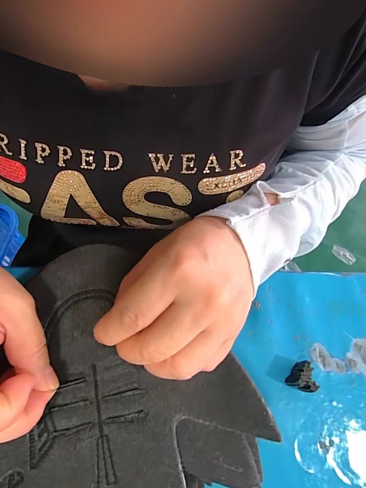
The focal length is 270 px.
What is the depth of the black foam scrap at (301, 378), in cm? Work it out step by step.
Edge pixels: (284, 382), (316, 382)
Real span ~ 2.7 cm
Span in pixels = 316 - 284 = 32 px
Depth = focal length * real span / span in pixels = 270 * 2.7 / 32 = 22.8 cm
